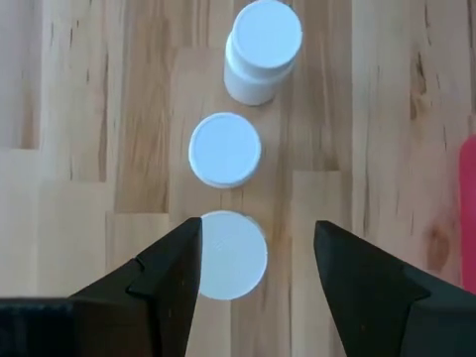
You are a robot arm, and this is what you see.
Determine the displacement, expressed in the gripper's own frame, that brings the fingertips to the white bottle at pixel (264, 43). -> right 0.5 centimeters, up 6.6 centimeters, forward 7.9 centimeters
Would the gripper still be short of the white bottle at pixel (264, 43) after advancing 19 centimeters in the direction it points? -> no
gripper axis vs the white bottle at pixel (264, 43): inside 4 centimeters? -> no
